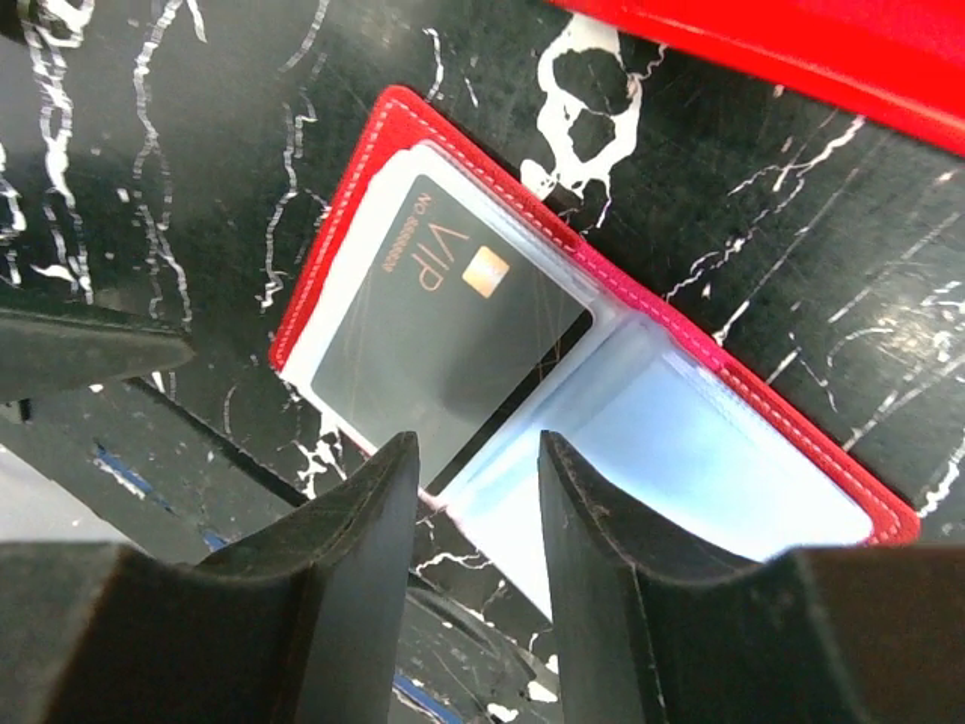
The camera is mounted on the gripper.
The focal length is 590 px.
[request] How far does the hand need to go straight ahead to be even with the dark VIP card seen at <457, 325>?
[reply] 2.6 centimetres
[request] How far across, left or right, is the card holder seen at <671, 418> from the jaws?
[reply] right: 4.6 centimetres
